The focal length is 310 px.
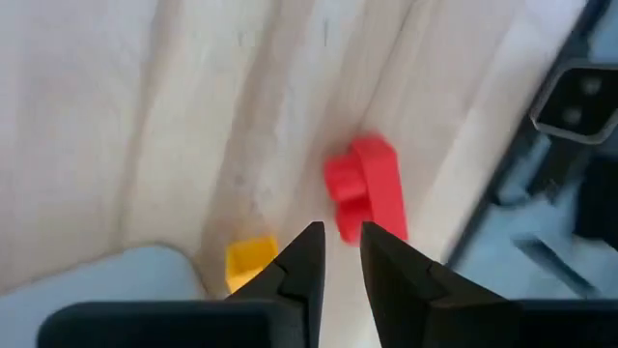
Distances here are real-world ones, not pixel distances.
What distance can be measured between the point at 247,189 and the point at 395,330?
131 millimetres

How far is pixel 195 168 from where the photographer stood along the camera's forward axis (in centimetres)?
17.6

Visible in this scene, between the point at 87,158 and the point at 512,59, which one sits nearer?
the point at 87,158

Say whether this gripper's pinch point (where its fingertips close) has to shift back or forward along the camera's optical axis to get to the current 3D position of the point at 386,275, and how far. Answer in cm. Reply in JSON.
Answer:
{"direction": "back", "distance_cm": 3.1}

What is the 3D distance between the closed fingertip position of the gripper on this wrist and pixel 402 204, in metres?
0.081

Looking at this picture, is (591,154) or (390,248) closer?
(390,248)

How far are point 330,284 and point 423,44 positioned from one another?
17.2 cm

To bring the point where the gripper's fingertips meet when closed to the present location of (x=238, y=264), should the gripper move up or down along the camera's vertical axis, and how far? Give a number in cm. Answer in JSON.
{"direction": "down", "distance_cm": 3.3}

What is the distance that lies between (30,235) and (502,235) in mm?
323

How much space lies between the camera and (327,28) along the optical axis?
162 mm

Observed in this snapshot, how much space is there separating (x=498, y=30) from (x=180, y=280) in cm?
25.0

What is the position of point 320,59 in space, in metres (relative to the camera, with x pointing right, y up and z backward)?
(0.005, 0.063, -0.168)

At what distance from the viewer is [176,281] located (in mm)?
201

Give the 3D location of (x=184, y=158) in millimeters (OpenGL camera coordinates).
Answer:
(-70, 11, -172)

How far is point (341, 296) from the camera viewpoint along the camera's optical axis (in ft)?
0.789

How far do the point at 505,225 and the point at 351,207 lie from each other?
151 mm

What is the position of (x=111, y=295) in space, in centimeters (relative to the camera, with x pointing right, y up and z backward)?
(-12.3, -7.3, -19.0)

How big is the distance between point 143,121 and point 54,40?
4.8cm

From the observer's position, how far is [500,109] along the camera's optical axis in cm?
20.5

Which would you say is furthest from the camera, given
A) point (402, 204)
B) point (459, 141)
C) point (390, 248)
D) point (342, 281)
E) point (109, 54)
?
point (342, 281)

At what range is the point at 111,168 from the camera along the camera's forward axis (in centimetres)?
16.6

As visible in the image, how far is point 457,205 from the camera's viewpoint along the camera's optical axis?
23.0 centimetres

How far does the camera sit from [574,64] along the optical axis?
0.618ft

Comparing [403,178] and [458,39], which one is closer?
[458,39]

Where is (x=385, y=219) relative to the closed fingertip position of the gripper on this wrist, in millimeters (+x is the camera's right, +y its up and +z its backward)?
(33, -6, -72)

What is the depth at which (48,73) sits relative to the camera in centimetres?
14.3

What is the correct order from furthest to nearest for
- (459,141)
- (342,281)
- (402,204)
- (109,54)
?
(342,281) > (459,141) > (402,204) > (109,54)
